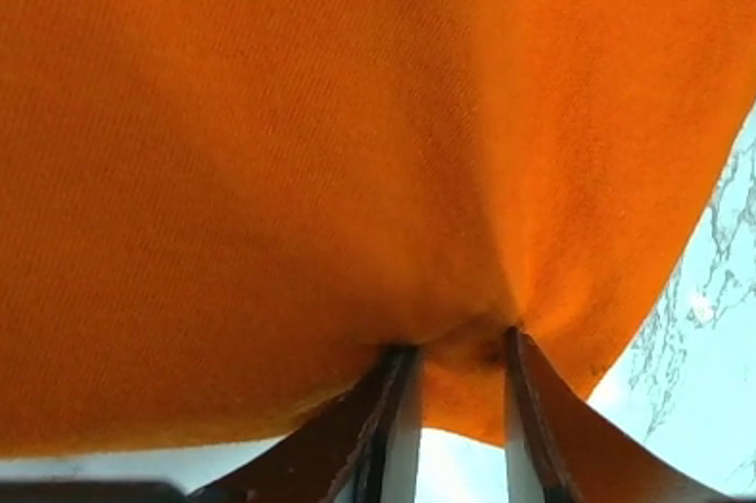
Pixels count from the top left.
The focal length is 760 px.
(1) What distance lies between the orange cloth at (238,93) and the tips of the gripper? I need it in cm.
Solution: 6.6 centimetres
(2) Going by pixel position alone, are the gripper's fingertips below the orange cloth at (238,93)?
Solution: yes
